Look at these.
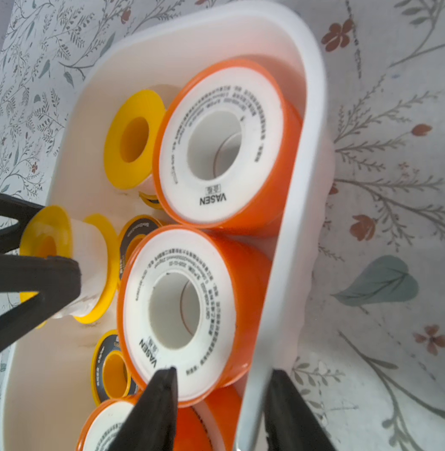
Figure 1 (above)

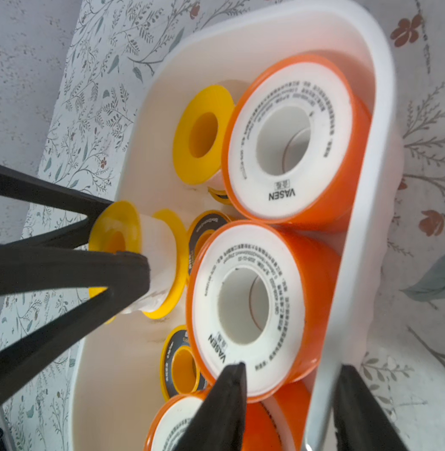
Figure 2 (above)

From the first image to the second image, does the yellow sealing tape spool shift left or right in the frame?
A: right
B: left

A

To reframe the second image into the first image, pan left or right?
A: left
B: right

B

